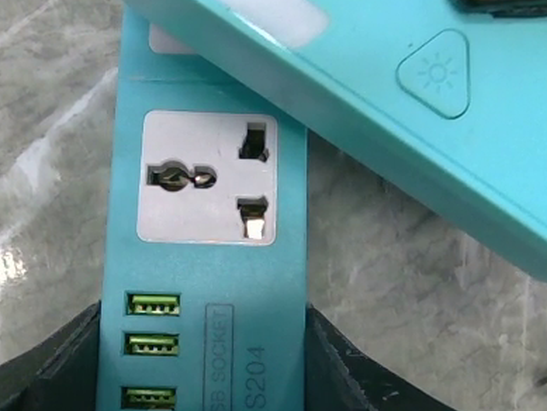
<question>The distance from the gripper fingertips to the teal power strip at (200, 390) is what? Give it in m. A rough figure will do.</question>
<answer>0.03</answer>
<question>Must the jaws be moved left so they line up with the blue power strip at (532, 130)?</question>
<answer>Nope</answer>
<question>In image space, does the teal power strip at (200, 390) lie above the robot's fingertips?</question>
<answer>Nope</answer>
